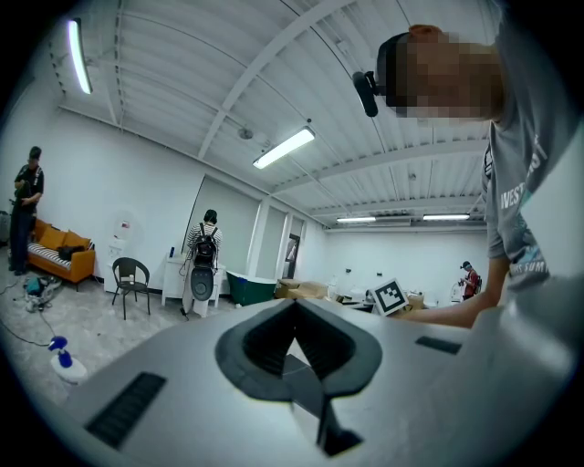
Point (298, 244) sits 188.7 in from the camera.
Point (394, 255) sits 144.8 in from the camera.
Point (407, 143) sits 53.0 in from the camera.
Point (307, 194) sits 141.8 in from the camera.
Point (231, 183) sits 116.9 in from the camera.
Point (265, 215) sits 141.5 in from the camera.
